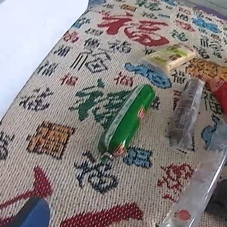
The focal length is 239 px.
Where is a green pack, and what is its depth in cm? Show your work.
Pixel: (126, 117)
Edges: (118, 113), (138, 127)
Apparent span = sqrt((138 - 118)^2 + (127 - 113)^2) = 24 px
Actual span ≈ 2.1 cm
Distance from the camera = focal length * actual span / apparent span = 239 * 2.1 / 24 = 20.9 cm
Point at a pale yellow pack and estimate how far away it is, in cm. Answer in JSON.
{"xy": [168, 57], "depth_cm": 29.7}
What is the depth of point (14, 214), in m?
0.134
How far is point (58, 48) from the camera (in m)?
0.271
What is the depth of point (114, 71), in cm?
26.8
